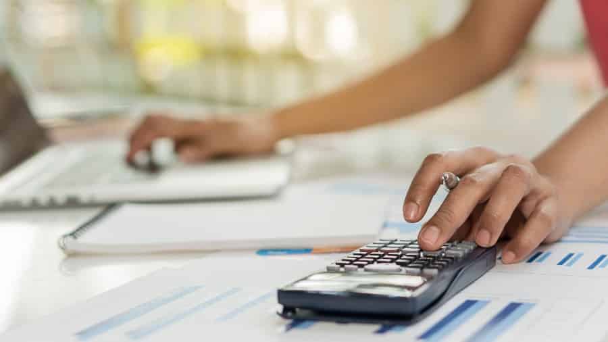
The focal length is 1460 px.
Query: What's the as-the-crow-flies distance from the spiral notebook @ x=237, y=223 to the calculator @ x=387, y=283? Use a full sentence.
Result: The straight-line distance between the spiral notebook @ x=237, y=223 and the calculator @ x=387, y=283 is 28.8 cm.
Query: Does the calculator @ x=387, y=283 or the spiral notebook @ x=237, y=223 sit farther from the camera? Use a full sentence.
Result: For the calculator @ x=387, y=283 versus the spiral notebook @ x=237, y=223, the deeper object is the spiral notebook.
